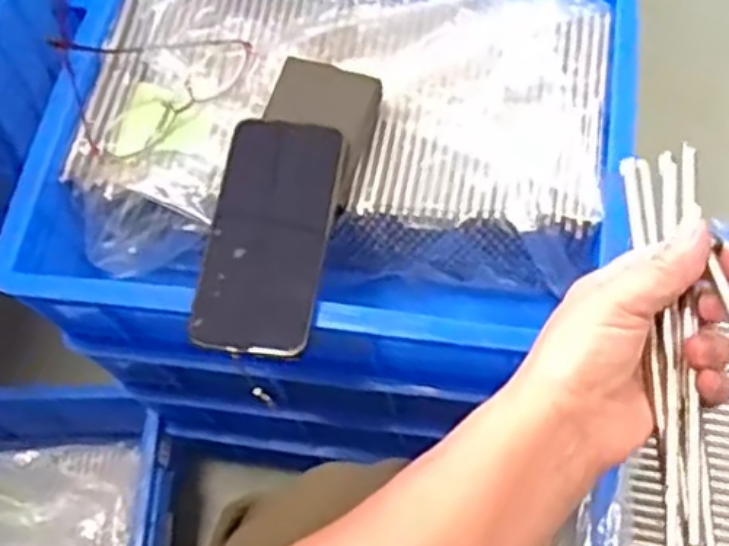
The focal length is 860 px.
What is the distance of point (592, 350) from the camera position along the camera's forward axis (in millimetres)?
370

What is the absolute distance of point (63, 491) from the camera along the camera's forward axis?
2.691ft

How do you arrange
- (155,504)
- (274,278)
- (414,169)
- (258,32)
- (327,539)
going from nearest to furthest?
(327,539)
(274,278)
(414,169)
(258,32)
(155,504)

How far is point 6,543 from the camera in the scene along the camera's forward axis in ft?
2.600

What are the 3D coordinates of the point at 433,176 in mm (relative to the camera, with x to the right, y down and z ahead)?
(49, -67, 602)

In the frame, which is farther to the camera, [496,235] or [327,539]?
[496,235]

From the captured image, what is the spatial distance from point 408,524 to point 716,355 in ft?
0.538

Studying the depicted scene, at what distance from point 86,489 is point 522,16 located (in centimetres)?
57.9

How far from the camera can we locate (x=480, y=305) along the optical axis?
25.74 inches

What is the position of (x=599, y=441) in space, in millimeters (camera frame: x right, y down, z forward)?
(105, 75, 373)

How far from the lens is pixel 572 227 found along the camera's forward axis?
56.1 cm

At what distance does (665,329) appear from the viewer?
411 mm

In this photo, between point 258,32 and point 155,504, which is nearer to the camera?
point 258,32

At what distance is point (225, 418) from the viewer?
0.823m

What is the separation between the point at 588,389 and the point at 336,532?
4.98 inches

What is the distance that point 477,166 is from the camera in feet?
1.964

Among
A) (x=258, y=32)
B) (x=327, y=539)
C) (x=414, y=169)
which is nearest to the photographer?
(x=327, y=539)

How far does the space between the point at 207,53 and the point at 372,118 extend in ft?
0.441

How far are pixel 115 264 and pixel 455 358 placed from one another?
257 millimetres

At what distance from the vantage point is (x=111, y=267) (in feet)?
2.095

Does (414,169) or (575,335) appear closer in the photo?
(575,335)

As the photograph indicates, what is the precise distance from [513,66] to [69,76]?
12.65 inches

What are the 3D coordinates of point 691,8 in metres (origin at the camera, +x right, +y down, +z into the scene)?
(0.443, -0.359, 1.148)
